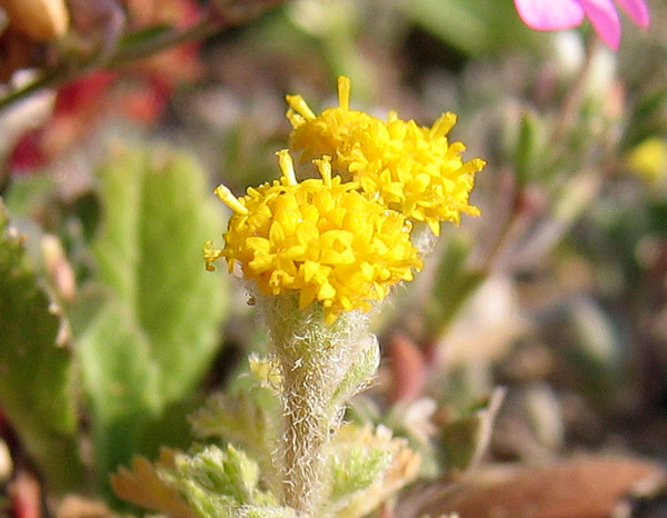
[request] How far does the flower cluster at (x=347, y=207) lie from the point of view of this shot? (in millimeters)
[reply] Its depth is about 56 millimeters.
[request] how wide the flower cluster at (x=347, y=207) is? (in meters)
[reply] roughly 0.011 meters
